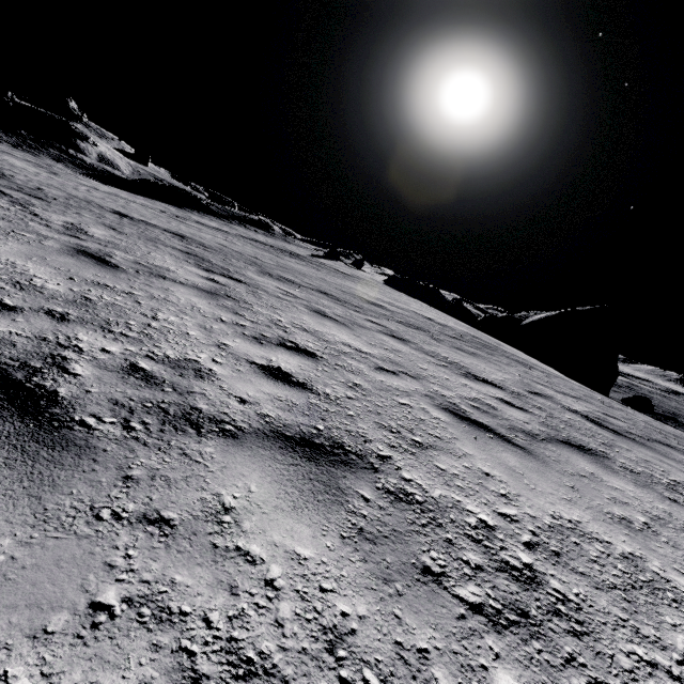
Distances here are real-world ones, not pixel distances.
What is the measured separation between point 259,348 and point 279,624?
9.51ft

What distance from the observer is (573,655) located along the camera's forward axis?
1507 millimetres

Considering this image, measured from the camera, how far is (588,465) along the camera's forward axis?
13.3 feet

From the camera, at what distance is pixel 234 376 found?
9.70 feet

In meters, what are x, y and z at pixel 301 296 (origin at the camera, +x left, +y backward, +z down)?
(1.04, -8.85, -1.18)

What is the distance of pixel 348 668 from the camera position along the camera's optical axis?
1147 millimetres

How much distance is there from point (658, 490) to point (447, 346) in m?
5.50

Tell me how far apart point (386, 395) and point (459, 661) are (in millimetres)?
2649

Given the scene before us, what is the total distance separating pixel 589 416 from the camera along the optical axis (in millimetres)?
6891

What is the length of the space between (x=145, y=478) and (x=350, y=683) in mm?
1158

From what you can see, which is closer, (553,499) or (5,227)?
(553,499)

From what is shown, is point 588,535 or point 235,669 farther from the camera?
point 588,535

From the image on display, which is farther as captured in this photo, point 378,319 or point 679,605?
point 378,319

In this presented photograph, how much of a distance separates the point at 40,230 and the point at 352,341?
5.35 metres

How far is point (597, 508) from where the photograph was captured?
3.05m

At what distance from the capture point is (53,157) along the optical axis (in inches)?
1499

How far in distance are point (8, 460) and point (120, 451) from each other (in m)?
0.40

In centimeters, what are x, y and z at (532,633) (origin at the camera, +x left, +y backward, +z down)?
(-86, -154, 131)

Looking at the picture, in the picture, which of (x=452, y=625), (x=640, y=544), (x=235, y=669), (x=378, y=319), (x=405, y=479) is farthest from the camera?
(x=378, y=319)

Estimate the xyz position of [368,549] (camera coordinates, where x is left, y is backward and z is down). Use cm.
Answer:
(-13, -166, 101)

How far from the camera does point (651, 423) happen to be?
930 cm

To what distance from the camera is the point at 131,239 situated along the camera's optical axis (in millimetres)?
7777

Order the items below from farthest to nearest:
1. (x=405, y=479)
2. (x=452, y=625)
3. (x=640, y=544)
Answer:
1. (x=640, y=544)
2. (x=405, y=479)
3. (x=452, y=625)
